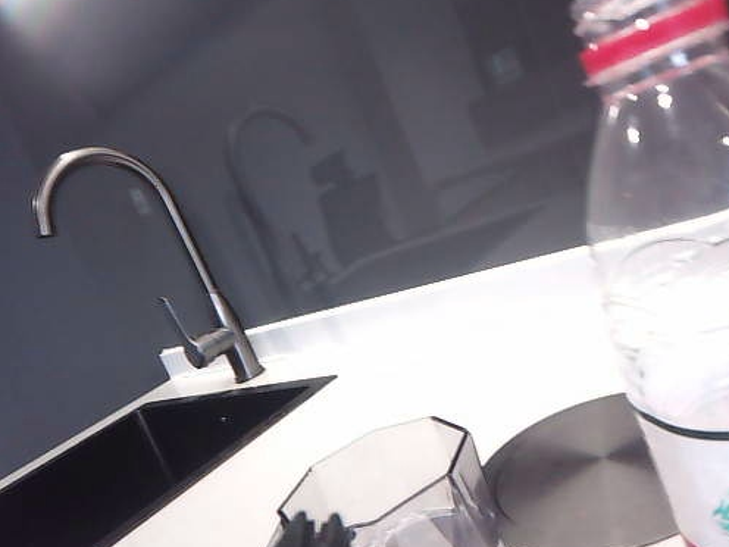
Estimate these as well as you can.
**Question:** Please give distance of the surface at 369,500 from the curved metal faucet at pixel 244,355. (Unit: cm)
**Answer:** Roughly 73 centimetres in a straight line.

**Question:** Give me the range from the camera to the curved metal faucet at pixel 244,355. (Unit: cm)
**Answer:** Estimated at 99 centimetres.

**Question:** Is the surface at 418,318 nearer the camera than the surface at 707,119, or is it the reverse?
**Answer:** It looks like the surface at 707,119 is nearer.

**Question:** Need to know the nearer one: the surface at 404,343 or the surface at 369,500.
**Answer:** Closer: the surface at 369,500

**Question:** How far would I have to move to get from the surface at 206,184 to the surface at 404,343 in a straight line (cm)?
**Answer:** I'd say 39 centimetres.

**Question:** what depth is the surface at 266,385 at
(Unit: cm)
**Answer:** That's 88 centimetres.

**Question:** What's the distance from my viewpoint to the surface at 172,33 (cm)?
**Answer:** Somewhere near 92 centimetres.

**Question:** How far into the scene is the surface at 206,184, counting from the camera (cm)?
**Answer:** That's 99 centimetres.

